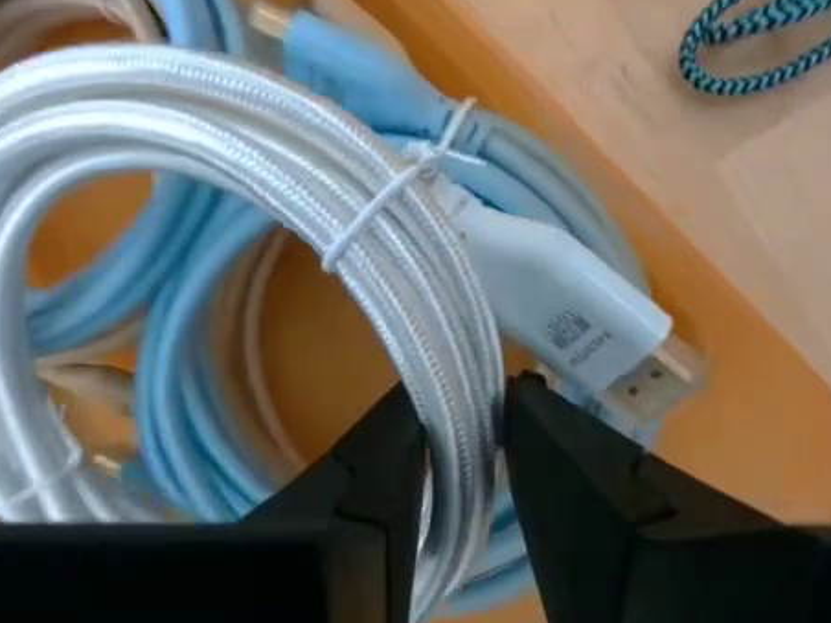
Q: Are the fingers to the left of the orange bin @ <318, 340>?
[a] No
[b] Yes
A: a
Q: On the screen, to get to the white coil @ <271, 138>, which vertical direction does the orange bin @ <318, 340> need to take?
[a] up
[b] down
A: a
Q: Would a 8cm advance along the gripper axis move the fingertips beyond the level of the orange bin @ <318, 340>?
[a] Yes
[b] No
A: a
